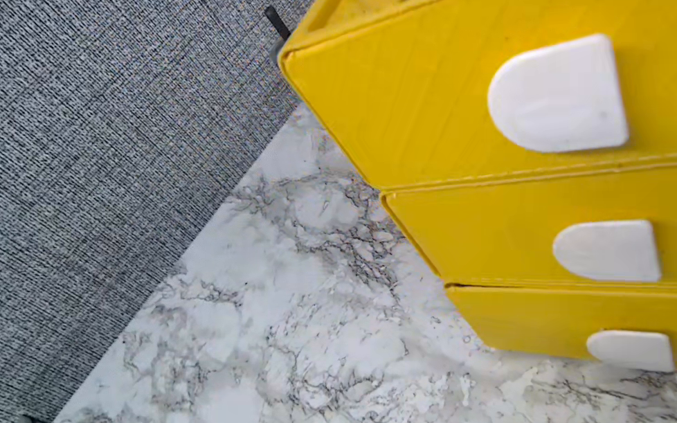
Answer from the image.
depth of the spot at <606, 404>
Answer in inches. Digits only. 9.6
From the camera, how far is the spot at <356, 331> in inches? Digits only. 15.7
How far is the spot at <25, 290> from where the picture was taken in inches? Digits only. 24.6
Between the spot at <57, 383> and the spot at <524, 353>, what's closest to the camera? spot at <524, 353>
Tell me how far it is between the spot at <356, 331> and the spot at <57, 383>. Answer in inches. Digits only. 18.7
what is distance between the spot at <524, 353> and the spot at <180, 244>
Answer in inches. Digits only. 22.4
